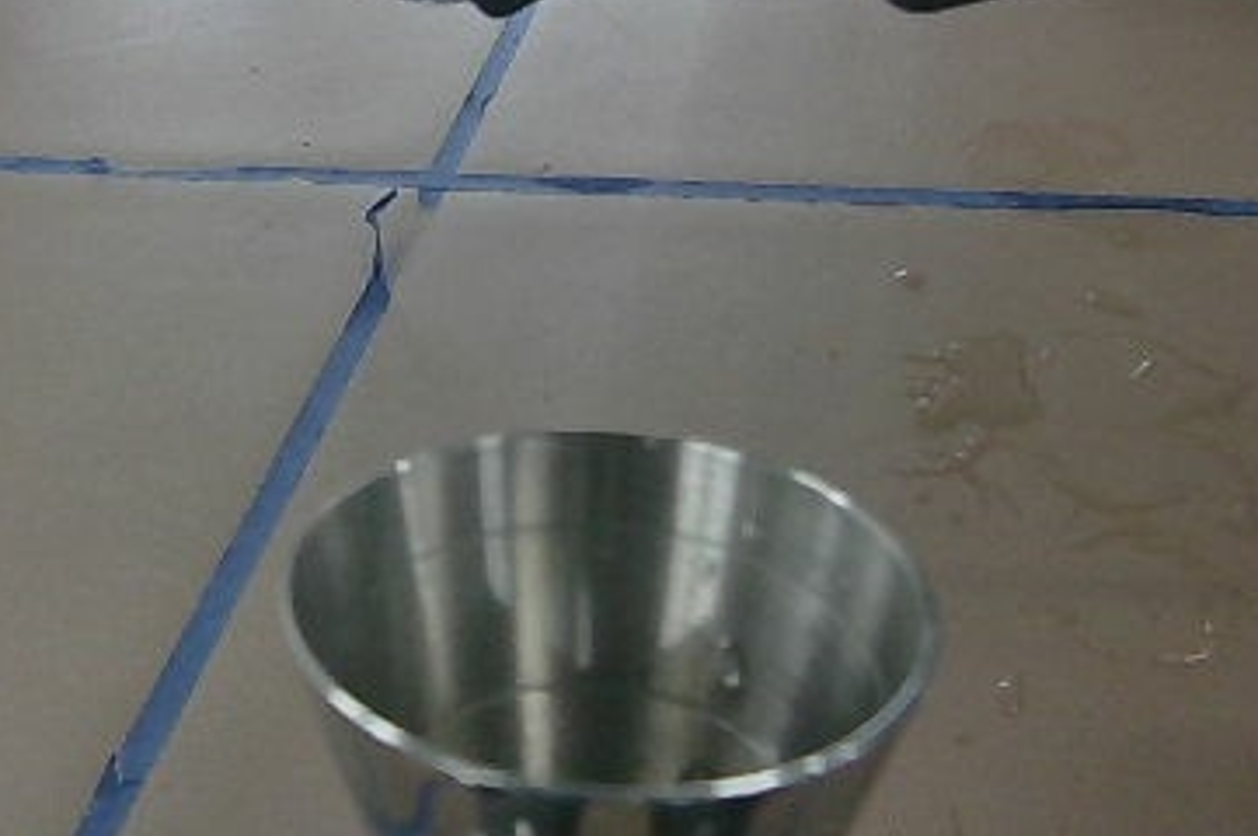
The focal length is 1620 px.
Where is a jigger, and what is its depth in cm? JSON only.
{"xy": [618, 674], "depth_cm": 14.1}
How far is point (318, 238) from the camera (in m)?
0.554
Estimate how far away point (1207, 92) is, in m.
0.561
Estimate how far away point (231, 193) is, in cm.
58.6
